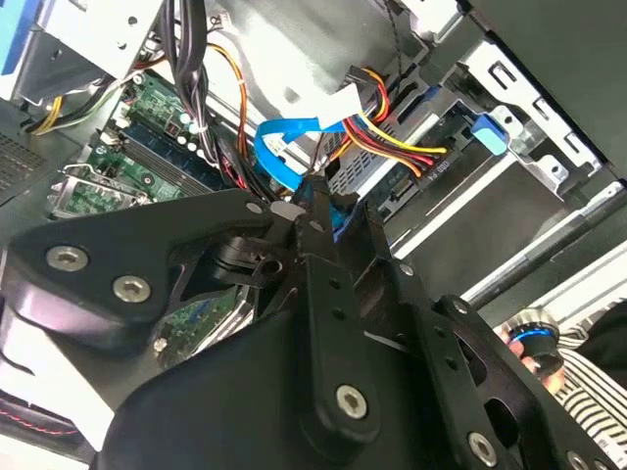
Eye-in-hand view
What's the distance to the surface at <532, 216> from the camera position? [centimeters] Maybe 21 centimeters.
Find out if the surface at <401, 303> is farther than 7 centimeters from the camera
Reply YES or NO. YES.
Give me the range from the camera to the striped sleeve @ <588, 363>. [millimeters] Looks like 719 millimeters.
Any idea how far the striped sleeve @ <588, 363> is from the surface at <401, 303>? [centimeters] About 82 centimeters.
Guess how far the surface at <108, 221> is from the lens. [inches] Looks like 3 inches.
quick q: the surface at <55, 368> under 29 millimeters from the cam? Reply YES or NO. NO.
